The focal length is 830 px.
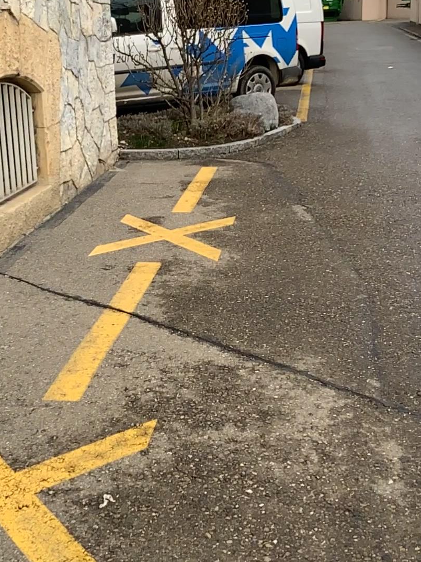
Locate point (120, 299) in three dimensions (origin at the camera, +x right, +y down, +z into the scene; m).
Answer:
(-0.46, 0.09, 4.29)

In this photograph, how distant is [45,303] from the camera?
4251 mm

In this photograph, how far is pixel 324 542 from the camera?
2.42 m

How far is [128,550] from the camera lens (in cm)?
239

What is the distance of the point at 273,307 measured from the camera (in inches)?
166

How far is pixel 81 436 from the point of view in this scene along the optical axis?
2.99m

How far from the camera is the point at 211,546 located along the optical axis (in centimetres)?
241

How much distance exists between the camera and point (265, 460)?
2.83 m

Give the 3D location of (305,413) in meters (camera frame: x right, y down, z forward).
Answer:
(0.35, 0.49, 3.15)

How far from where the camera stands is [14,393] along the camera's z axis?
3.29 m

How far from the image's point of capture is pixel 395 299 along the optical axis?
429 centimetres
